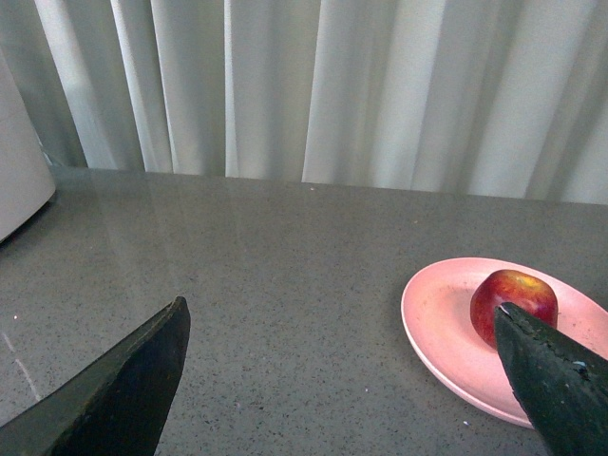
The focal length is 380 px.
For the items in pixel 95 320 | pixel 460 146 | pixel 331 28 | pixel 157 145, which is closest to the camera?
pixel 95 320

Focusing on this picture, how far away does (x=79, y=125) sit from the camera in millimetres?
747

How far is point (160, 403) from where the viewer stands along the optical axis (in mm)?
85

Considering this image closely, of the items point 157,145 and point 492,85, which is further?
point 157,145

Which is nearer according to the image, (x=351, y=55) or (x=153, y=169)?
(x=351, y=55)

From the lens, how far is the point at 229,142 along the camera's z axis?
0.71 m

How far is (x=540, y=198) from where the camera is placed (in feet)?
2.35

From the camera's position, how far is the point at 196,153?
0.75m

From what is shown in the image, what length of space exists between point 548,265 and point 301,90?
1.552 ft

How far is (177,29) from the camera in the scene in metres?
0.60

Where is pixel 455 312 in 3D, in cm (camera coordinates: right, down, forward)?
(17.5, 9.0, 43.5)

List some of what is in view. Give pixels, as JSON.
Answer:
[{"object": "apple", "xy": [514, 299]}]

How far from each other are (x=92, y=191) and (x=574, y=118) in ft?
2.85

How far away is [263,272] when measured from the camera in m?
0.50

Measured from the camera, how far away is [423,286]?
1.490ft

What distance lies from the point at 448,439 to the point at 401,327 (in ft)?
0.41

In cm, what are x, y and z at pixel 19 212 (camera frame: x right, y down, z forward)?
(-43.0, -3.2, 56.8)

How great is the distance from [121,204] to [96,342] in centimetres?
33.9
